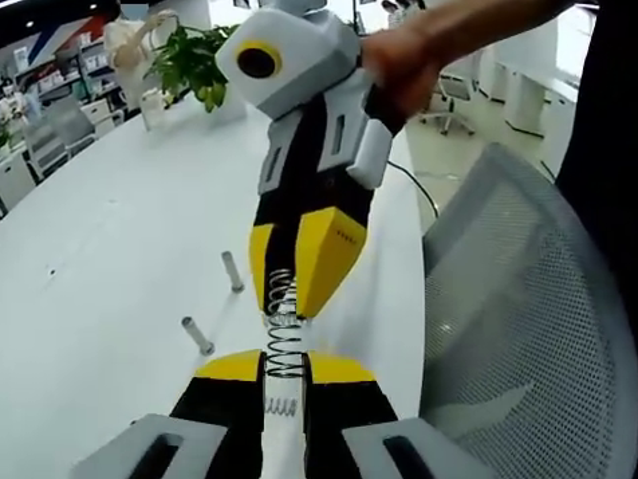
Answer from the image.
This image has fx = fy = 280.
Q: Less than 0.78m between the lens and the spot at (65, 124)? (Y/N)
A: N
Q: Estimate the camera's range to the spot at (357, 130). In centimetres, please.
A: 12.6cm
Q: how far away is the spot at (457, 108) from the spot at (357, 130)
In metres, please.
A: 3.925m
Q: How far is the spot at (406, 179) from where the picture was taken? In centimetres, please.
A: 49.0cm
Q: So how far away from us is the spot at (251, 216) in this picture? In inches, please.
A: 17.0in
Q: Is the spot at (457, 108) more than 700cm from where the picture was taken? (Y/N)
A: N
